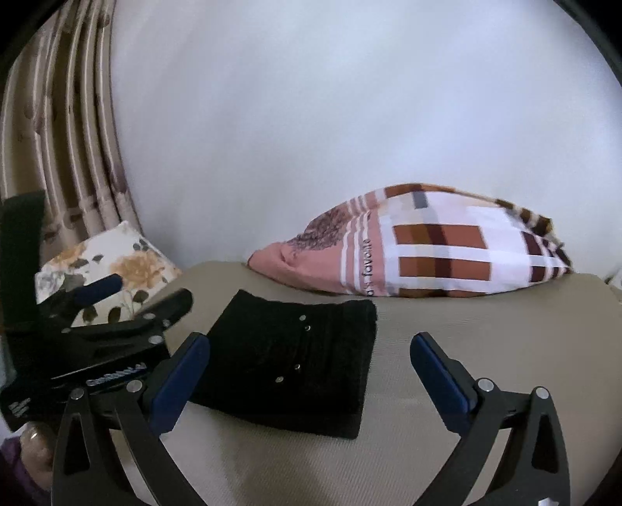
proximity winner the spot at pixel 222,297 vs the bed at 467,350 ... the bed at 467,350
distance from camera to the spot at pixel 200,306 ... 0.48m
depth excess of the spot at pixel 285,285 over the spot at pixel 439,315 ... 0.17m
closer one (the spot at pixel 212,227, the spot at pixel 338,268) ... the spot at pixel 338,268
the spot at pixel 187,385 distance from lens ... 0.08m
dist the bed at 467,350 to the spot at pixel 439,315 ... 0.08m
